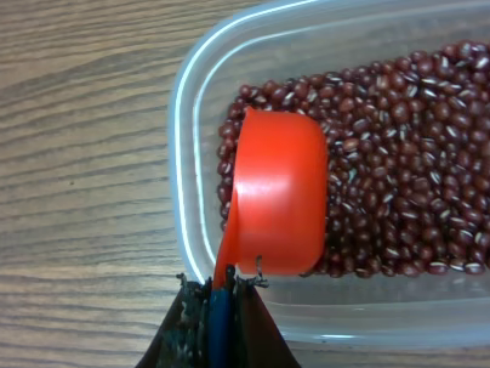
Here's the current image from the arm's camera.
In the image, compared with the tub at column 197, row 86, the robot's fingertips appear lower.
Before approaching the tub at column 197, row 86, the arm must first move 1.2 centimeters to the left and 3.6 centimeters up.
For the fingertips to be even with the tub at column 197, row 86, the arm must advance 6.7 centimeters.
